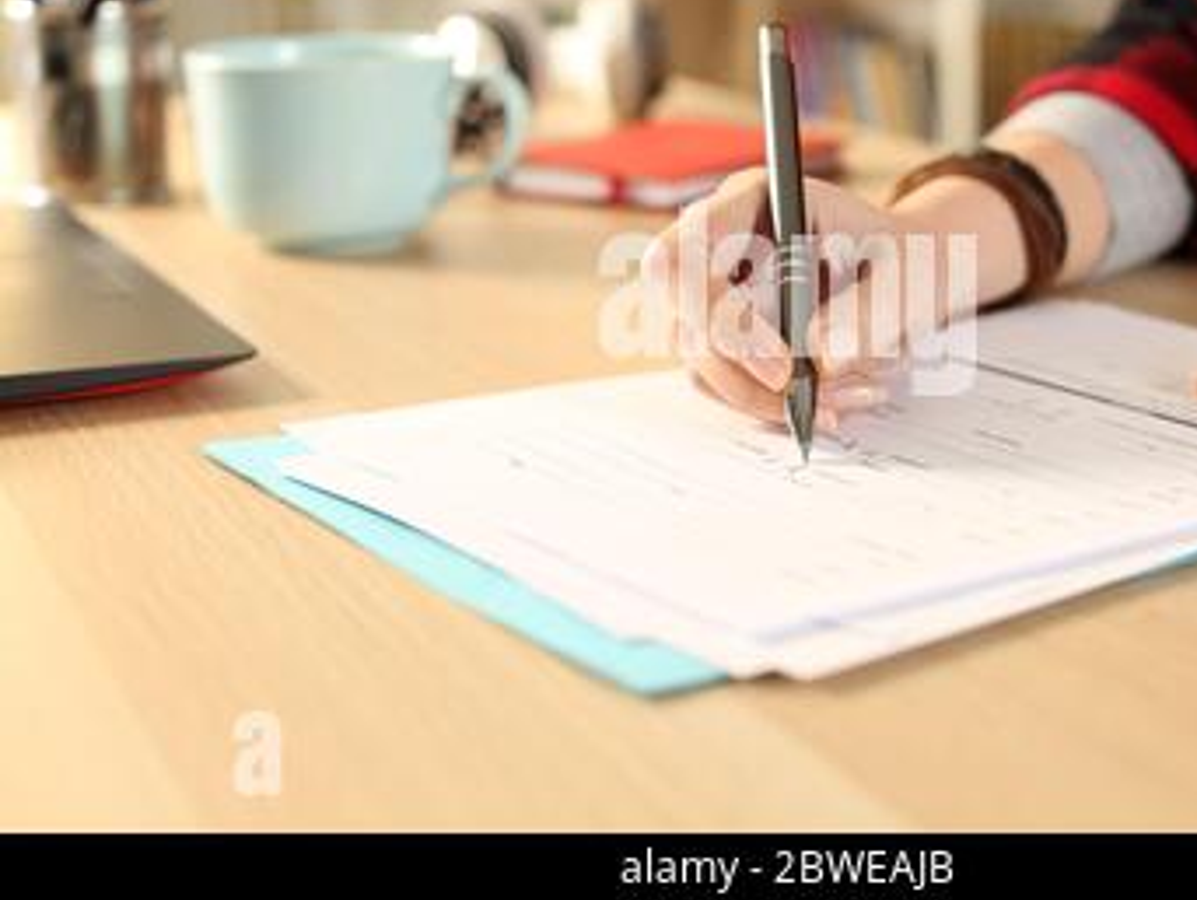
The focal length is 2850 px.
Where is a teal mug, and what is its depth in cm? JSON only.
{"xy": [337, 134], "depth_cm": 108.6}
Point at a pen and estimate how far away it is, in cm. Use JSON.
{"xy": [789, 229], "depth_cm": 83.4}
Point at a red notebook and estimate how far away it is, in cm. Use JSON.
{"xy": [656, 162], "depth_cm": 123.1}
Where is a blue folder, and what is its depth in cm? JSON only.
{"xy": [614, 649], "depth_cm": 69.1}
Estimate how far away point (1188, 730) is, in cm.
66.2
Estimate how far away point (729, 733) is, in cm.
65.9
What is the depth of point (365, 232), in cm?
110.3
